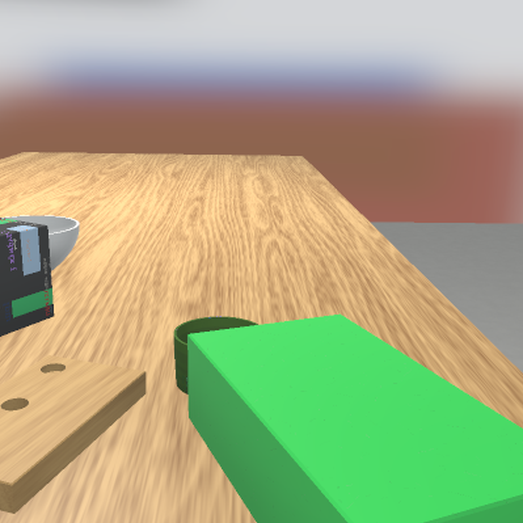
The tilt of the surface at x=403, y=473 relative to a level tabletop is 0 degrees.
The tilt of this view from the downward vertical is 75 degrees.
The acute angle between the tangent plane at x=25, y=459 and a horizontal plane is 0 degrees.
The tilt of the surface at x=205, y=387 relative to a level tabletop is 90 degrees.
